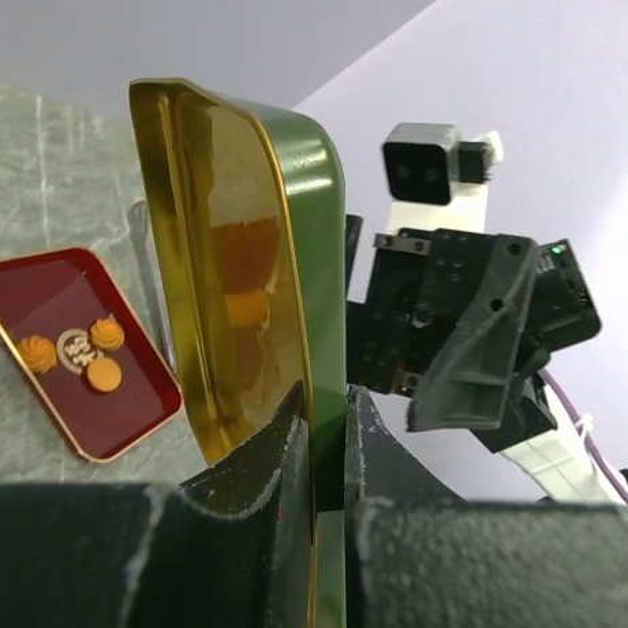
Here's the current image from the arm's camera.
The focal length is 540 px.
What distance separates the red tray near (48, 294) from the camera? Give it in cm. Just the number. 60.5
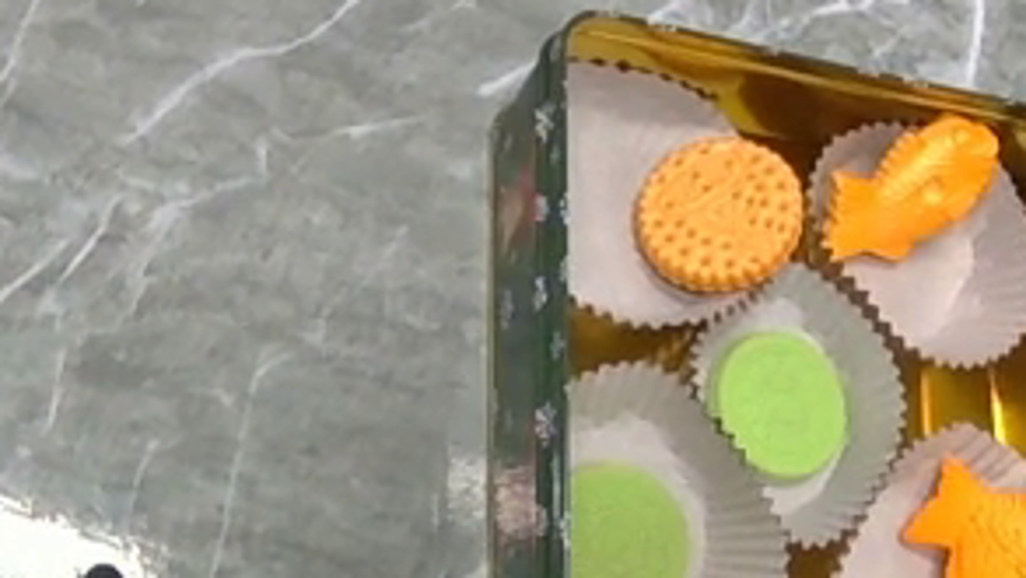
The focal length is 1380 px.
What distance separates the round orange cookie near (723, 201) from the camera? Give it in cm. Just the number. 39.6
